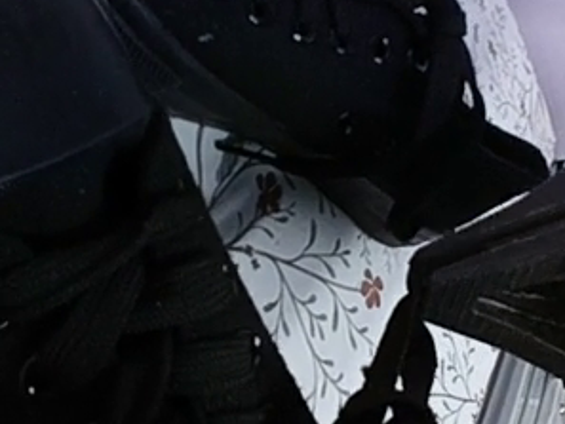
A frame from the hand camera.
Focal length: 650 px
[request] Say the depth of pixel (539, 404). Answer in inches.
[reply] 17.5
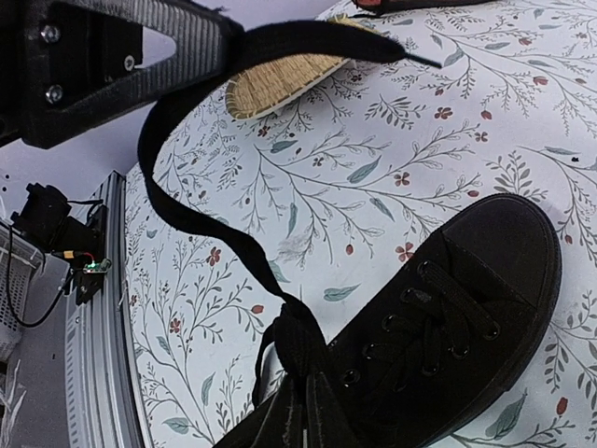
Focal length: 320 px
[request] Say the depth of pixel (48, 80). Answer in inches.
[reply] 3.0
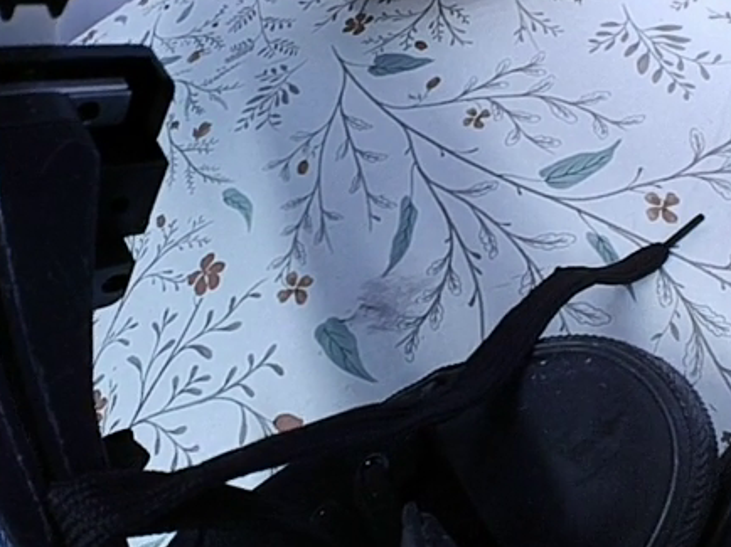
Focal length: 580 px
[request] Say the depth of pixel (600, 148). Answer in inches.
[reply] 8.0
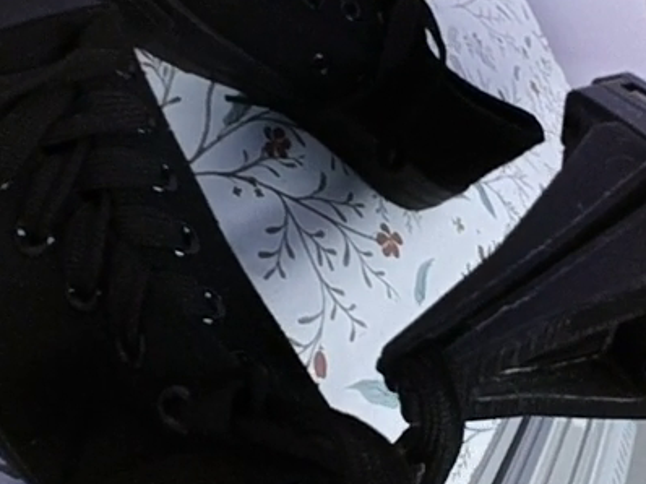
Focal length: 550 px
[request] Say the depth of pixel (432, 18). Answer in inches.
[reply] 7.9
